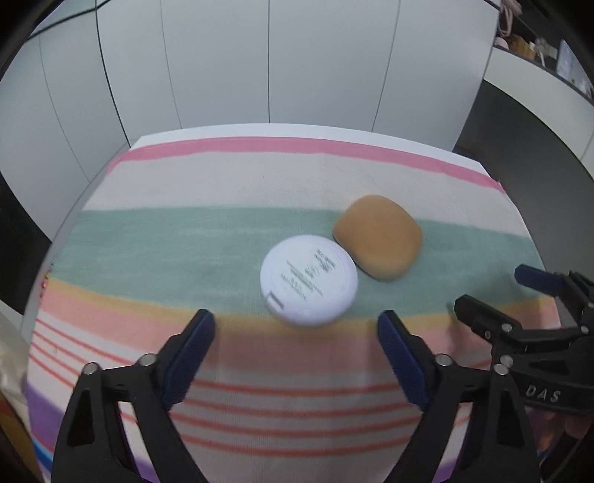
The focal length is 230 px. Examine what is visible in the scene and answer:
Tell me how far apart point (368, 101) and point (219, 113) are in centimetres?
67.3

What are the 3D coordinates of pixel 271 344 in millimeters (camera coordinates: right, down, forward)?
(-13, 52, 118)

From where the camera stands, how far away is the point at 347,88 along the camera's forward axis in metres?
0.745

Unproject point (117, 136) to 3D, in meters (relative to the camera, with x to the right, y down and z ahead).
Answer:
(-1.028, -0.659, 0.890)

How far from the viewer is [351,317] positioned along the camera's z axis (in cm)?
12.8

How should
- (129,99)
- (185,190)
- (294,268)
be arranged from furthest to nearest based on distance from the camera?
(129,99) > (185,190) > (294,268)

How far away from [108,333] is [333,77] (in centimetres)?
100.3

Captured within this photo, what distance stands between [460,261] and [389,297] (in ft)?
0.271

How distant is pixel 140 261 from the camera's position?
141 millimetres

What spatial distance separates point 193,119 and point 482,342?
1.252 metres

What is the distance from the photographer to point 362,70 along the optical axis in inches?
26.00

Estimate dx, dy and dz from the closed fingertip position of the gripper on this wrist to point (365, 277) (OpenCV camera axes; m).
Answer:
(0.046, -0.017, 0.013)

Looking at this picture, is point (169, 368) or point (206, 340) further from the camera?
point (206, 340)

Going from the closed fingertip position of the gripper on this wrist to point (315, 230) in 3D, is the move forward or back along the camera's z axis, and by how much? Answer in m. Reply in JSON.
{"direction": "forward", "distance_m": 0.033}

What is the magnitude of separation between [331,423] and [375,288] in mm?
87

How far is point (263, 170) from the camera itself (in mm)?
199

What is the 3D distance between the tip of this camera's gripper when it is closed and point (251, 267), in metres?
0.039

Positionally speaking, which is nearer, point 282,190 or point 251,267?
point 251,267

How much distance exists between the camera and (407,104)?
2.441 feet

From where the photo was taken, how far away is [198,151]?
8.57 inches

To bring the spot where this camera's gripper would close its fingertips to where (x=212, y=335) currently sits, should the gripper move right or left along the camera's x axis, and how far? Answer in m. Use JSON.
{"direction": "left", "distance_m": 0.044}

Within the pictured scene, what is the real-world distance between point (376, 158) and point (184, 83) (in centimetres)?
103.0

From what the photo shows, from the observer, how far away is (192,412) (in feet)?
0.302

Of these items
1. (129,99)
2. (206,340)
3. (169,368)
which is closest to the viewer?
(169,368)

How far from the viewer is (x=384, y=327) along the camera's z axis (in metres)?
0.104

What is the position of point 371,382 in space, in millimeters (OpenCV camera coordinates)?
(42, 73, 107)

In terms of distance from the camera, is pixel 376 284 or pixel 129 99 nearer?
pixel 376 284
